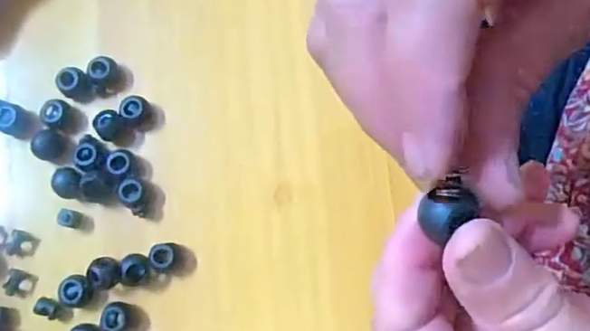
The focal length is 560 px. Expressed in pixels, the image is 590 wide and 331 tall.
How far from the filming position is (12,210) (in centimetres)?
28.2

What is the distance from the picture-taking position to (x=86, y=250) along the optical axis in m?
0.279

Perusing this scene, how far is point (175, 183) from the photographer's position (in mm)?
284

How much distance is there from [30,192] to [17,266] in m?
0.038

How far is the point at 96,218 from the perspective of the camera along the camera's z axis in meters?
0.282

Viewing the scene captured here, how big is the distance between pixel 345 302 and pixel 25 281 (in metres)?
0.159

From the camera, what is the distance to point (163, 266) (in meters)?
0.267

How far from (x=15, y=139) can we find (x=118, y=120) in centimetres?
5.8

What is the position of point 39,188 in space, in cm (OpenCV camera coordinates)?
(-13.1, 1.2, 28.6)

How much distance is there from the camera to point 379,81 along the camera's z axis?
0.125 meters

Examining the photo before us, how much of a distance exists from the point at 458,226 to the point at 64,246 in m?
0.213

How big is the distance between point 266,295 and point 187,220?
55 millimetres

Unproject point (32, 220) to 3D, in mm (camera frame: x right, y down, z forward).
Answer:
(-133, 28, 282)

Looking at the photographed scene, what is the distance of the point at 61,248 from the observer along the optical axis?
0.917ft

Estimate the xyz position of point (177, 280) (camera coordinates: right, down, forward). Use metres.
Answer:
(-0.058, 0.057, 0.275)

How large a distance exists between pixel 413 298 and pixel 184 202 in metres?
0.159

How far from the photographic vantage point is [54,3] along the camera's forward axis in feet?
1.036

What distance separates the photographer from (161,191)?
0.927ft
